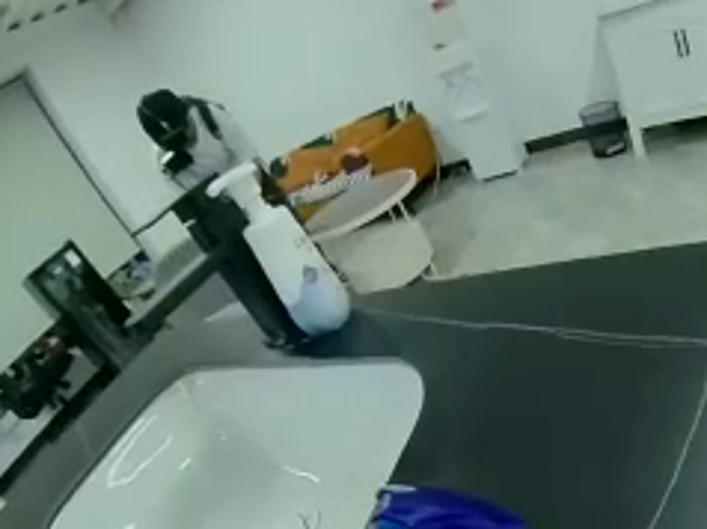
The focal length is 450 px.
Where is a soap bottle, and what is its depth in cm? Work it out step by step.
Position in the image: (289, 254)
Edges: (230, 171), (336, 328)
Span in pixels = sqrt((336 - 230)^2 + (328 - 171)^2) = 189 px
Physical span ≈ 17.2 cm
Depth = focal length * physical span / span in pixels = 450 * 17.2 / 189 = 41.0 cm
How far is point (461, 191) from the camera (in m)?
2.84
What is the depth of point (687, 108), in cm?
187.5
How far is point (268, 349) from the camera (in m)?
0.48
